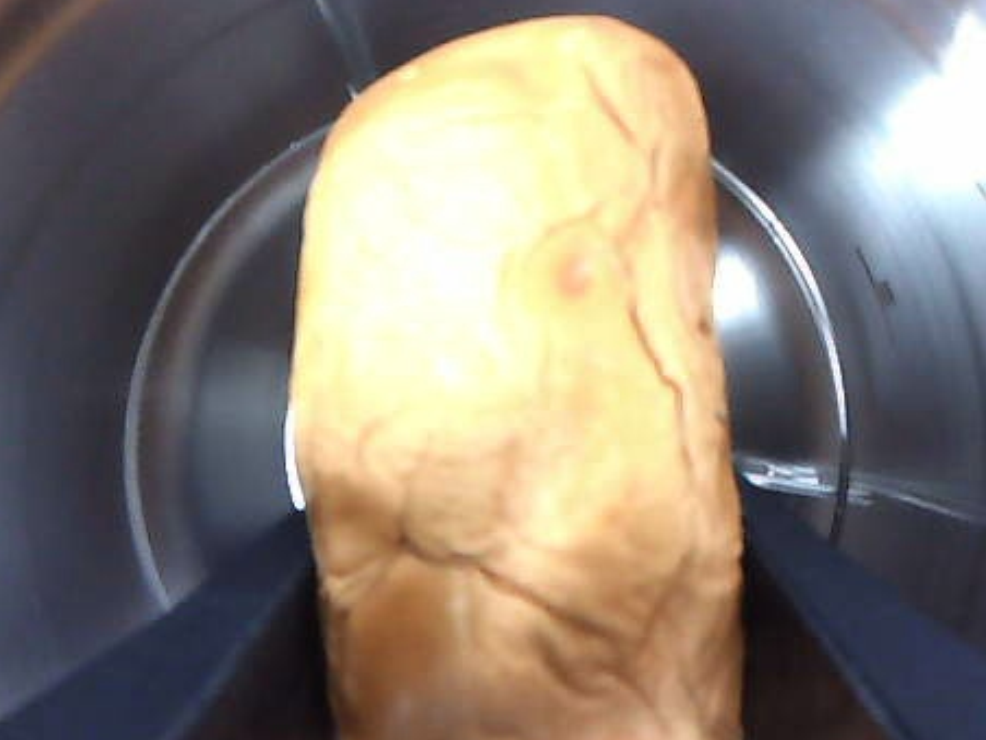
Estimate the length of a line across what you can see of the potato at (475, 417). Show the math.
Actual size ≈ 4.3 cm
Endpoints: (291, 432), (724, 398)
Size in pixels = sqrt((724 - 291)^2 + (432 - 398)^2) = 434 px
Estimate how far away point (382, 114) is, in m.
0.10
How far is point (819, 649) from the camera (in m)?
0.08
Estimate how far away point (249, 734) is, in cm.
8.4
